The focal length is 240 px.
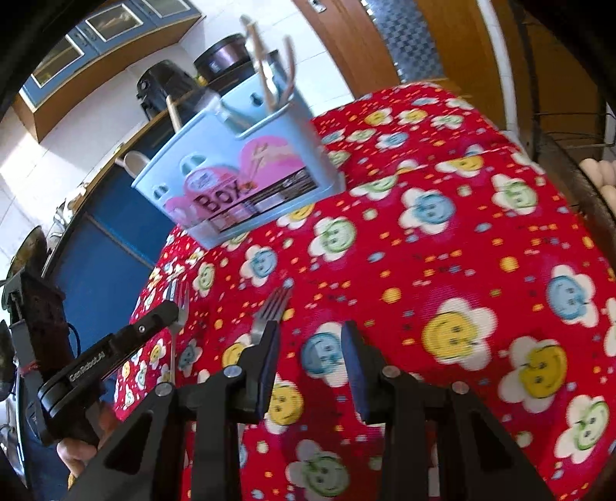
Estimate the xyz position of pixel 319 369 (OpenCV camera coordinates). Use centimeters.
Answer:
(0.6, 5.9, 13.0)

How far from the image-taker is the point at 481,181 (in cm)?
13.1

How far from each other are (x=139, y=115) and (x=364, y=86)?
4.018ft

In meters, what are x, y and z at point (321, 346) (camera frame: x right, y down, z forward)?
(0.008, 0.048, 0.139)

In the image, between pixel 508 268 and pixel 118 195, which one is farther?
pixel 118 195

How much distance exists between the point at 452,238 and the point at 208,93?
0.810 feet

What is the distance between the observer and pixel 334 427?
0.346ft

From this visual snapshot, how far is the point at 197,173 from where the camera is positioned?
18.1 cm

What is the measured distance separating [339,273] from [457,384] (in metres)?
0.109

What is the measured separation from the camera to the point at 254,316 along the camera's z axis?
183 mm

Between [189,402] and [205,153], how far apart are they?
18.2cm

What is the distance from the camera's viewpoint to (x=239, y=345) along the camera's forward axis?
173 mm

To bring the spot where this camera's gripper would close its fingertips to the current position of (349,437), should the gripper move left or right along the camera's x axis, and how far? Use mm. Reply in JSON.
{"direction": "right", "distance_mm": 20}

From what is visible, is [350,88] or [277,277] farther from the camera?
[350,88]

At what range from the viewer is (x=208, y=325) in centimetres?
20.7

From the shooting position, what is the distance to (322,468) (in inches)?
3.68

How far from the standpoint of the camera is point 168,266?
0.349 m

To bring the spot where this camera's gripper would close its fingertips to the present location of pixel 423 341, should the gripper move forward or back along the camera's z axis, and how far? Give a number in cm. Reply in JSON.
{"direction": "back", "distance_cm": 2.2}

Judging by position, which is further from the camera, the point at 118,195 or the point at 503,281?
the point at 118,195

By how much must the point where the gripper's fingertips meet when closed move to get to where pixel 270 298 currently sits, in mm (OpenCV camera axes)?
(-31, -12, 55)

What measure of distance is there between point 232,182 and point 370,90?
126.0cm

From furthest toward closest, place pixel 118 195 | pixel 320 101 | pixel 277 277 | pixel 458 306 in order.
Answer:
pixel 320 101 > pixel 118 195 > pixel 277 277 > pixel 458 306

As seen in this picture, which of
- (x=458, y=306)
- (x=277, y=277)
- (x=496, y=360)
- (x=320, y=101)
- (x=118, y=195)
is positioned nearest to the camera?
(x=496, y=360)

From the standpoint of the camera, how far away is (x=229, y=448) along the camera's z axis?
4.6 cm

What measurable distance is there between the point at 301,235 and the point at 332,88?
4.396 ft

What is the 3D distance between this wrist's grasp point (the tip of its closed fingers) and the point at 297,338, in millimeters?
27

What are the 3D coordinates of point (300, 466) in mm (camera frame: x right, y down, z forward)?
(-5, 113, 99)
